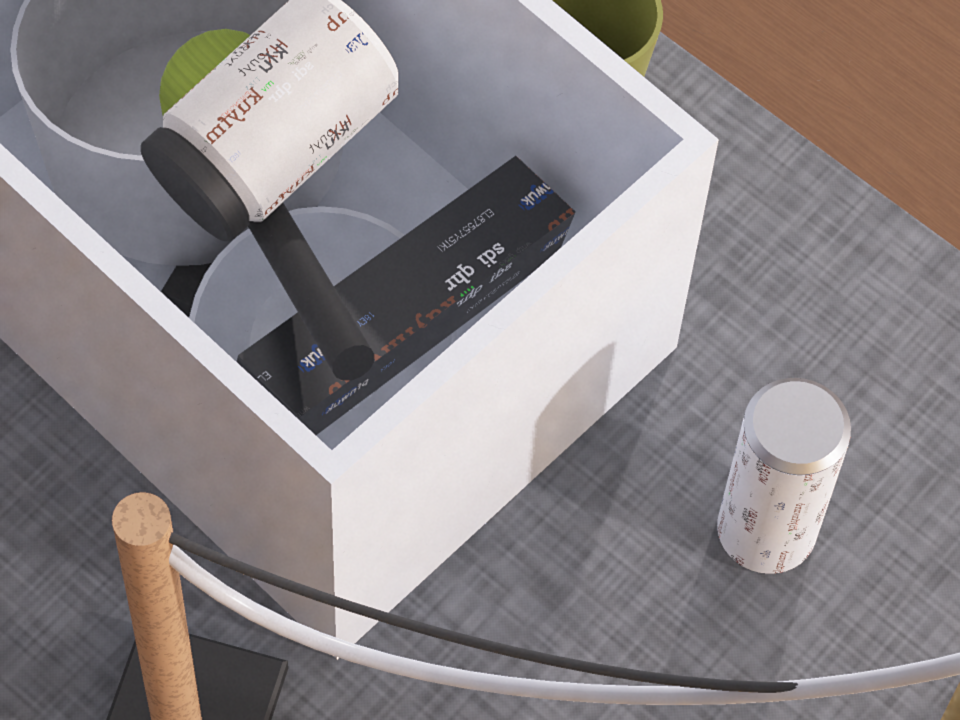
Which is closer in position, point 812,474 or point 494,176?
point 812,474

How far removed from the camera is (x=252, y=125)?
4.644 feet

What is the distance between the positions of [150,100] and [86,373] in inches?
7.76

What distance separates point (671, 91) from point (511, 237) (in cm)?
21.9

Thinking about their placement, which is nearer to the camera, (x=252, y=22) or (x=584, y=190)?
(x=584, y=190)

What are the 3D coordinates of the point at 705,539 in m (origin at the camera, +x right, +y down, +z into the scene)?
(0.120, 0.096, 1.557)

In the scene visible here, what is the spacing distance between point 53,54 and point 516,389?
35.3 cm

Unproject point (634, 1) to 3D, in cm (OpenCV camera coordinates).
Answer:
(8.5, -19.6, 160.2)

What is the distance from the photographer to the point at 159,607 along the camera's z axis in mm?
1293

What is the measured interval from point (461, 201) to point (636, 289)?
0.106 m

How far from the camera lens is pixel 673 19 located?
2561mm

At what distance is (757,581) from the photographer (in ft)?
5.075

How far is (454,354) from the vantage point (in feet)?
4.446

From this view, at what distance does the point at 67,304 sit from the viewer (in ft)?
4.764

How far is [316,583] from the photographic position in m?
1.452

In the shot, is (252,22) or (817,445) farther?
(252,22)

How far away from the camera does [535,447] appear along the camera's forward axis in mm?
1532
